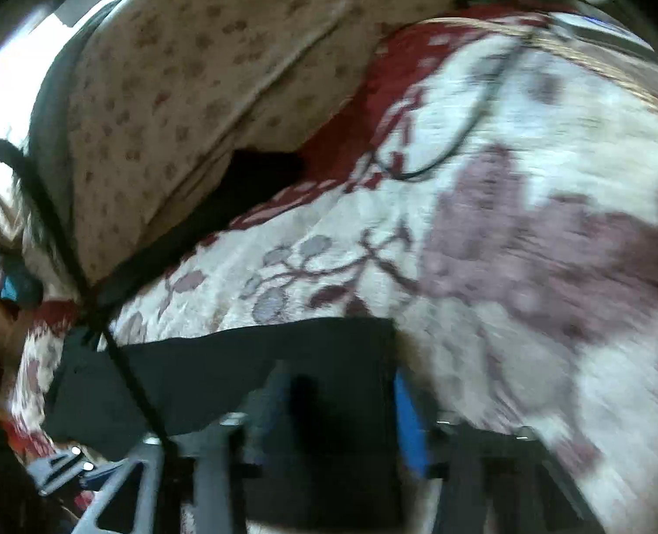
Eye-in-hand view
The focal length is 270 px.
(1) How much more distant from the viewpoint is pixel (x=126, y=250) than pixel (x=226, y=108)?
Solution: 0.125 m
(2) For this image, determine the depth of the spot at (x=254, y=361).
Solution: 0.130 m
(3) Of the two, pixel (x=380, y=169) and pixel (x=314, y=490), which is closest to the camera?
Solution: pixel (x=314, y=490)
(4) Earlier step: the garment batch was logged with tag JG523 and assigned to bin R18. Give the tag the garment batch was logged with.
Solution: The garment batch was logged with tag JG523.
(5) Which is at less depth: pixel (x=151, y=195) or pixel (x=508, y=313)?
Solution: pixel (x=508, y=313)
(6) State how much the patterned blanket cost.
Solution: I can't tell the blanket's price from the photo.
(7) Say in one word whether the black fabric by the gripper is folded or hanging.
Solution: Folded
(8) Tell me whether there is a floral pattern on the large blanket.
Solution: Yes, there is.
